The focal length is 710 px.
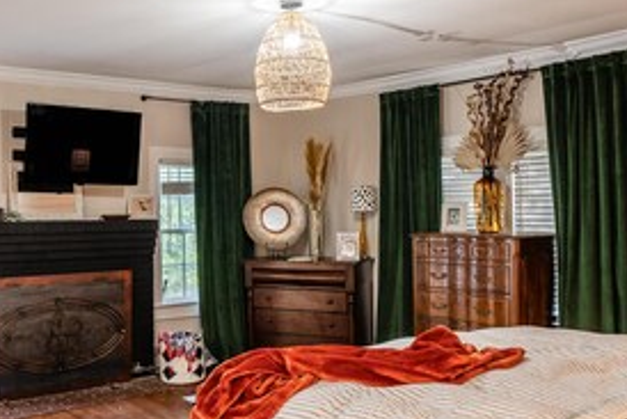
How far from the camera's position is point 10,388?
202 inches

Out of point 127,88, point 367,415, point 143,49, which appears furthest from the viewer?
point 127,88

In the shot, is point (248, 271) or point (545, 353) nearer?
point (545, 353)

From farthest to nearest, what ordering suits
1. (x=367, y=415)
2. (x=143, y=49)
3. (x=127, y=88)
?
(x=127, y=88), (x=143, y=49), (x=367, y=415)

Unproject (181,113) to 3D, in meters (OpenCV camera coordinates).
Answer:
(-1.23, -0.88, 6.41)

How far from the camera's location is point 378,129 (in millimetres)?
6511

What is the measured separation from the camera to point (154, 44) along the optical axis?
15.5 ft

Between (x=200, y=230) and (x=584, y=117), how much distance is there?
322cm

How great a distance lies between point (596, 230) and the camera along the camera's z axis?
500 centimetres

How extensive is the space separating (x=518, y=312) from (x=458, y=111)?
5.80 ft

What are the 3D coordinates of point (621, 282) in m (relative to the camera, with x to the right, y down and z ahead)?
(1.90, 0.47, 4.86)

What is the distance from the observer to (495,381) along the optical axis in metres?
2.72

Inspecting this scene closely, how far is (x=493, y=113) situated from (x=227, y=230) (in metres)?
2.51

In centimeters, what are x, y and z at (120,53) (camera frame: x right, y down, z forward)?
(-140, -112, 494)

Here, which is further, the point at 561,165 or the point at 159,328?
the point at 159,328

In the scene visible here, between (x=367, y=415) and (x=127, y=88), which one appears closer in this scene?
(x=367, y=415)

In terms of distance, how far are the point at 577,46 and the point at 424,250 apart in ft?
5.74

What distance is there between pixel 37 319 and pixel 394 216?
10.1 ft

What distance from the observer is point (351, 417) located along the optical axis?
230cm

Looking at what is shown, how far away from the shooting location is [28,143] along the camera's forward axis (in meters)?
5.30

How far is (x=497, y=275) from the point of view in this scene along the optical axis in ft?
16.8

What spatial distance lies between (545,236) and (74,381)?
3.71 metres

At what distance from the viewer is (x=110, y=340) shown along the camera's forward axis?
574 centimetres
